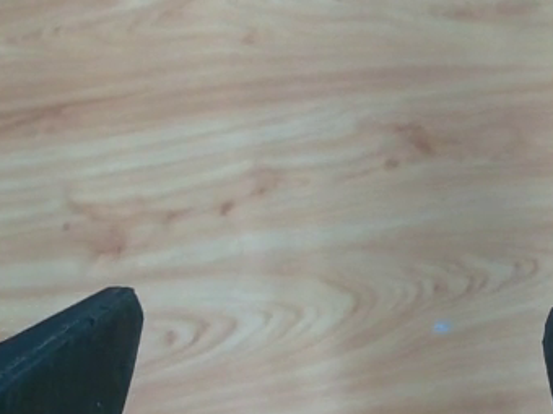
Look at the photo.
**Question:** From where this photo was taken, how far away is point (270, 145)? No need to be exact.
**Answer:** around 404 mm

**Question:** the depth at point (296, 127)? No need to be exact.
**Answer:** around 404 mm

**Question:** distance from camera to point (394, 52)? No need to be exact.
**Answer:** around 404 mm

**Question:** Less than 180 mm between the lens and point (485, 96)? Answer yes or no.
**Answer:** no

